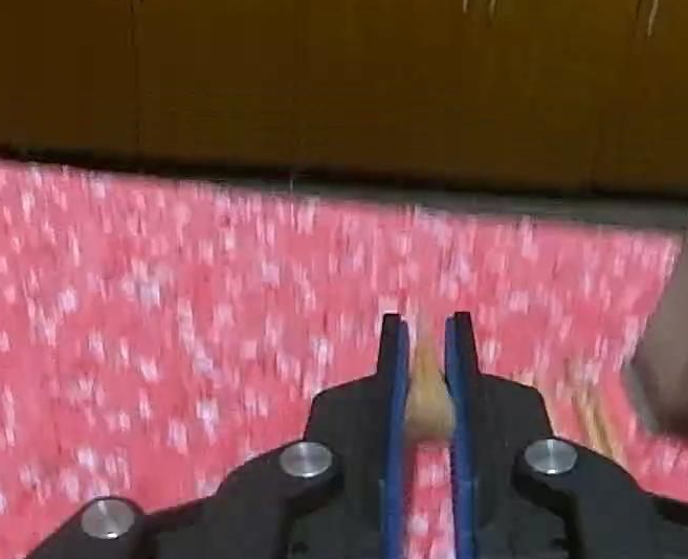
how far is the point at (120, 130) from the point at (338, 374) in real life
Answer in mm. 1317 mm
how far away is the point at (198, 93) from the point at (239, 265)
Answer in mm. 1132 mm
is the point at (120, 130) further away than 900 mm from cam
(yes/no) yes
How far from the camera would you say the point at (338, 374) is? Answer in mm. 318 mm
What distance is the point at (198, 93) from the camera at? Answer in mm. 1394 mm
